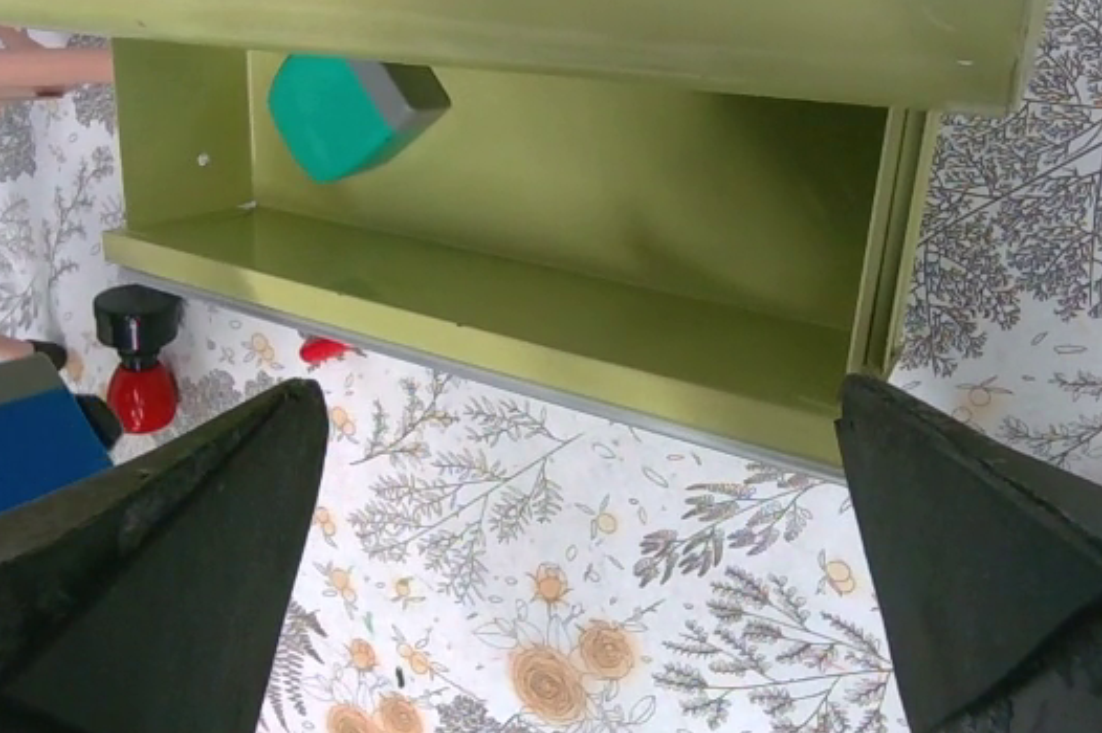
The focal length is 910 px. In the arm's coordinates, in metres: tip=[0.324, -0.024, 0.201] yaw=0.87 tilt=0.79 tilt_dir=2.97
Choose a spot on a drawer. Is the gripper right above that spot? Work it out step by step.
Drawer: pixel (623, 246)
Going straight down, the gripper lands at: (777, 269)
Error right in the picture ≈ -0.047 m
Error up in the picture ≈ 0.003 m
Picture right, in the arm's axes = (cos(yaw), sin(yaw)) = (cos(0.87), sin(0.87)) = (0.645, 0.764)
Picture up, in the arm's axes = (-sin(yaw), cos(yaw)) = (-0.764, 0.645)
Move = error right × picture right + error up × picture up = -0.047 × (0.645, 0.764) + 0.003 × (-0.764, 0.645) = (-0.033, -0.034) m
New position = tip + move = (0.324, -0.024) + (-0.033, -0.034) = (0.291, -0.058) m
Length of the move = √((-0.033)² + (-0.034)²) = 0.047 m
Lined up (within 0.02 m)? 0.047 ≥ 0.02, so no
